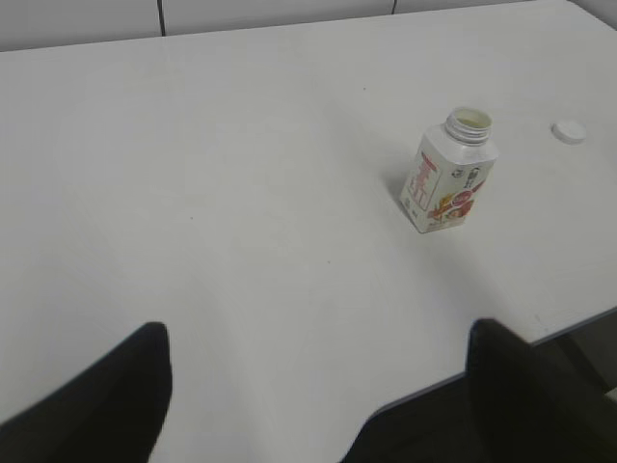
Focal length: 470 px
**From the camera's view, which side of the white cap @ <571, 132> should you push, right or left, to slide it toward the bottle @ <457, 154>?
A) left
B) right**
B

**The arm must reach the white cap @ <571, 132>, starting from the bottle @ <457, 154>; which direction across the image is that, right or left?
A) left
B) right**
B

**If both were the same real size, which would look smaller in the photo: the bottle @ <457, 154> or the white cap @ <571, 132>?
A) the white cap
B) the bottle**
A

